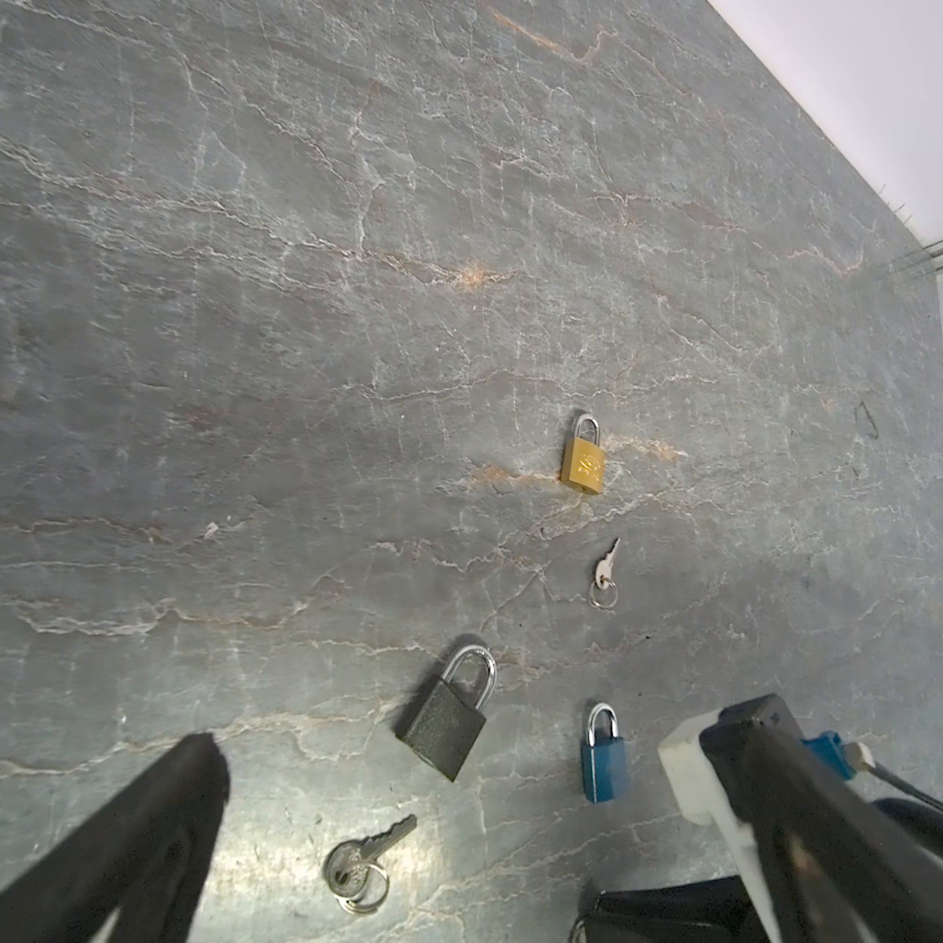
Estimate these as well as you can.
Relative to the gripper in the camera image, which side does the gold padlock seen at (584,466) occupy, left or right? Right.
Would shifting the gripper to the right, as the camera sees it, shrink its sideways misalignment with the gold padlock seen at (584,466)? Yes.
